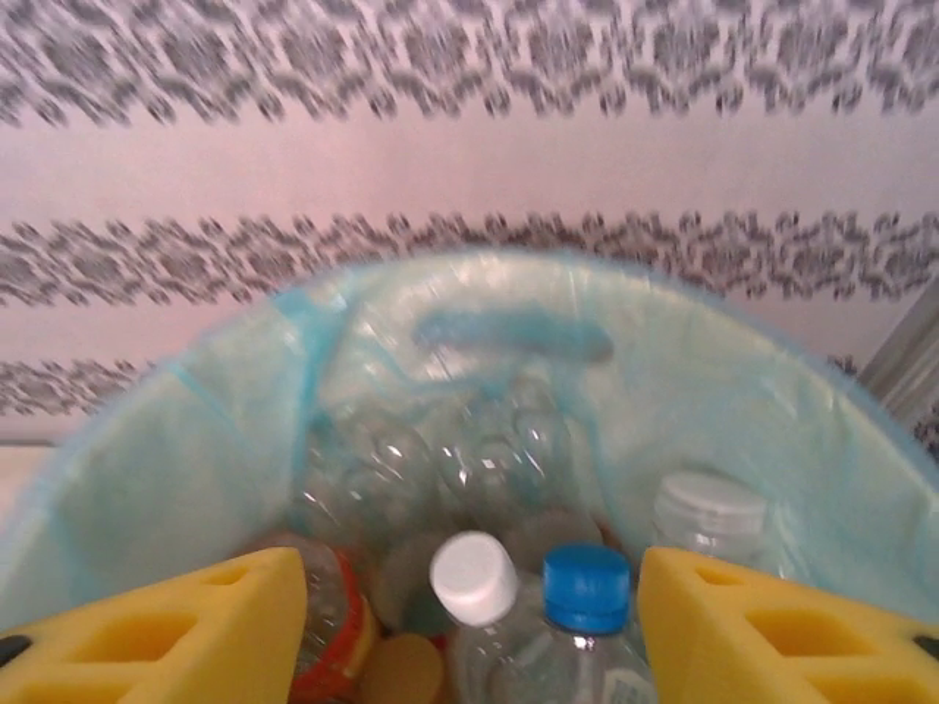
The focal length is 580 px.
Is the white cap near (x=474, y=580) narrower than a width of 0.01 m? (Y/N)
N.

the move from the blue-capped bottle near (x=581, y=660) to the white cap near (x=474, y=580) in camera left/right, up/down, forward/back? Report lengths in metres.
Left by 0.038 m; up by 0.023 m; forward by 0.016 m.

